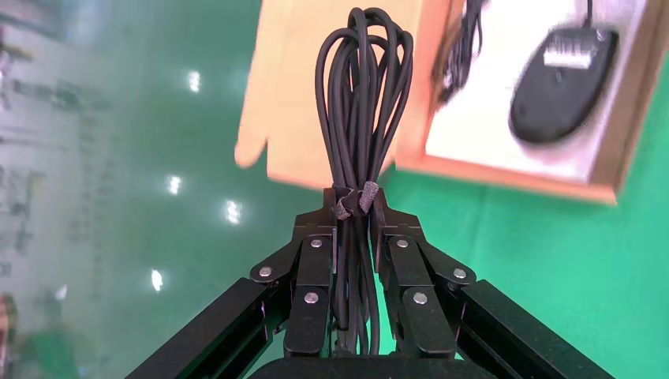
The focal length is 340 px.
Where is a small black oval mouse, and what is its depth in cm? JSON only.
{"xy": [561, 84], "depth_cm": 30.0}
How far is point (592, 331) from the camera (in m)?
0.29
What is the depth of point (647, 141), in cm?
27.1
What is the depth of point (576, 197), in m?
0.30
